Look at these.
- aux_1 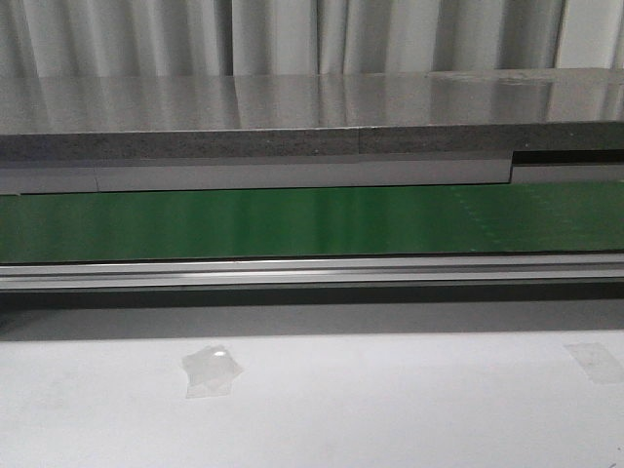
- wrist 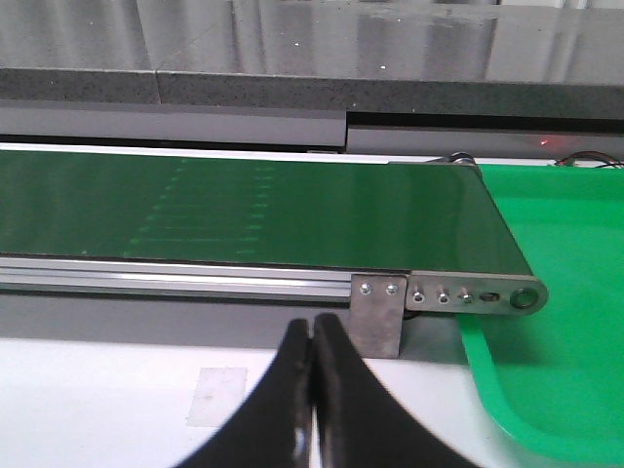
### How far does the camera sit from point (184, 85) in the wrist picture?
It's 55.6 cm away.

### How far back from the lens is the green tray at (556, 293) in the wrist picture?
That's 37.7 cm.

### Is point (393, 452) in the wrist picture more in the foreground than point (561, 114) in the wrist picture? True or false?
True.

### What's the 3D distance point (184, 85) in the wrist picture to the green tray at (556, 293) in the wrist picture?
About 43.8 cm.

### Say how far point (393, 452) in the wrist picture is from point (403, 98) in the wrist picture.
Best guess: 52.6 cm.

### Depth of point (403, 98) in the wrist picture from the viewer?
The camera is 55.0 cm from point (403, 98) in the wrist picture.

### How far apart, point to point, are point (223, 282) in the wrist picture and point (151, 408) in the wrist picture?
About 8.5 cm.

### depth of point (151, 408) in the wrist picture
Around 28.9 cm.

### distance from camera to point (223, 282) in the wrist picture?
Somewhere near 29.9 cm.

